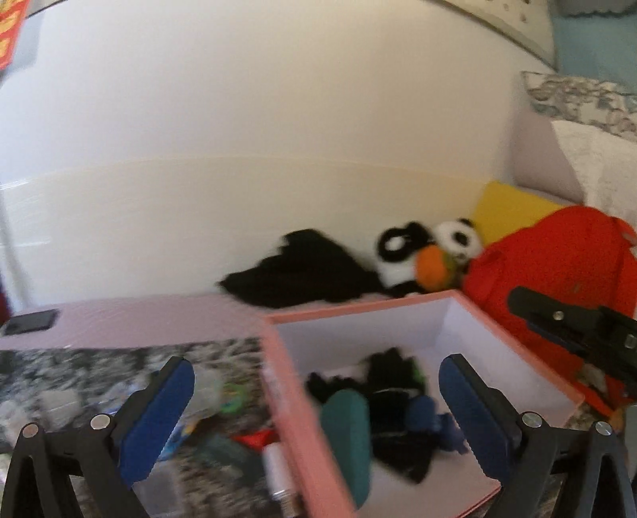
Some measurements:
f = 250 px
nearer the camera? pixel (350, 365) or pixel (281, 471) Answer: pixel (281, 471)
Say the depth of pixel (454, 394). (Unit: cm) Round it. Answer: 8 cm
Order pixel (353, 328) and pixel (243, 440) by distance to the camera: which is closest? Answer: pixel (243, 440)
please estimate depth for pixel (181, 376)
(Unit: cm) Round it. Answer: 9 cm
How long would a straight line from pixel (415, 338) to pixel (353, 328) be (cm)? Round it. Answer: 16 cm
Let me know the depth of pixel (415, 338). (Unit: cm) Round it. Answer: 47 cm
